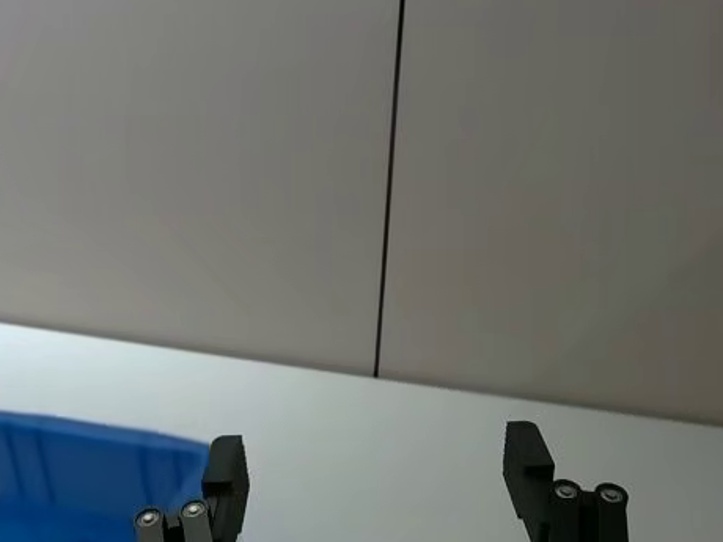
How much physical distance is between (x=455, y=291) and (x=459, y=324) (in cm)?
3.4

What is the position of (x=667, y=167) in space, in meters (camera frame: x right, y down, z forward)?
(0.242, -0.082, 0.492)

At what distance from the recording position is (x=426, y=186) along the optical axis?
21.10 inches

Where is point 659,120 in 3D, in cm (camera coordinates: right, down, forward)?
(23.0, -11.7, 48.2)

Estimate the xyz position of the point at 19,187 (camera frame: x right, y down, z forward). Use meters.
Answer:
(-0.338, -0.082, 0.608)

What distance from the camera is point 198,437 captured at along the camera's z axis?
0.509m

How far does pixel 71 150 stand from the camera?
1.911 ft

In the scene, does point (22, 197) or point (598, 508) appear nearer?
point (598, 508)

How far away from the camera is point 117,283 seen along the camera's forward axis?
629mm

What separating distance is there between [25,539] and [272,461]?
0.582 feet

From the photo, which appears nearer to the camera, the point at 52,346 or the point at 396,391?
the point at 396,391

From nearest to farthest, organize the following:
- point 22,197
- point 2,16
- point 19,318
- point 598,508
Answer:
point 598,508
point 2,16
point 22,197
point 19,318

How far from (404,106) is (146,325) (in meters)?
0.347

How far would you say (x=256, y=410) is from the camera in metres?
0.547

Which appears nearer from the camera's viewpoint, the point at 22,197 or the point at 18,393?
the point at 18,393

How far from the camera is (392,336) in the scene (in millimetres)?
596

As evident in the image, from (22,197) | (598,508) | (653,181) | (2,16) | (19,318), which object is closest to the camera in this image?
(598,508)

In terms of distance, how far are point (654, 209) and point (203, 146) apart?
15.34 inches

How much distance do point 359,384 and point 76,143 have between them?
1.149 ft

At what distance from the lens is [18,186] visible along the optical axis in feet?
1.992

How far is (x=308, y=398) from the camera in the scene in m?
0.568

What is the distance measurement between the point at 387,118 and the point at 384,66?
0.041 m

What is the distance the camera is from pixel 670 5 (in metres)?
0.453
